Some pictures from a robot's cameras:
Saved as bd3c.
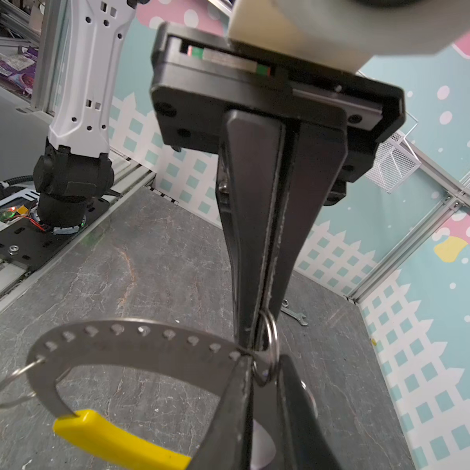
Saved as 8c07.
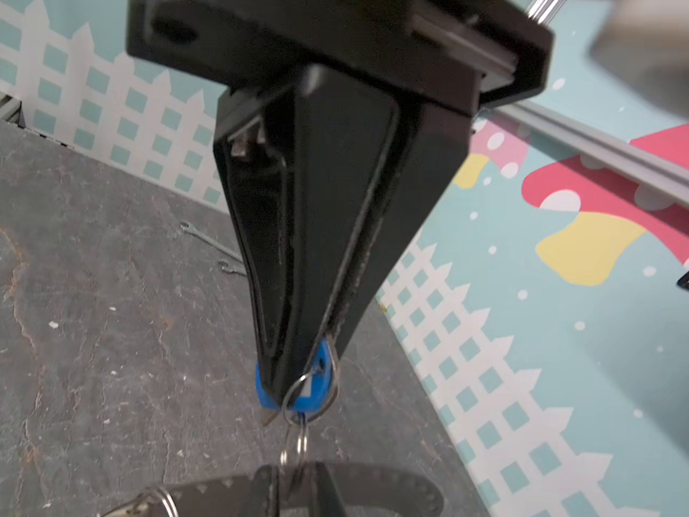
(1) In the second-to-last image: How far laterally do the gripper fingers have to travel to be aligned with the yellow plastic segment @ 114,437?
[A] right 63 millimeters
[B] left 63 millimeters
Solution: B
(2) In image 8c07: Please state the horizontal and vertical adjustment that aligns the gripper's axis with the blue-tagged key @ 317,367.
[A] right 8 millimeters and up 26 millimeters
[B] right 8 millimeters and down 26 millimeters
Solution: A
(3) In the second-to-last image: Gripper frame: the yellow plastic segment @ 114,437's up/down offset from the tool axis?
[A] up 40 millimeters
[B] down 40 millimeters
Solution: B
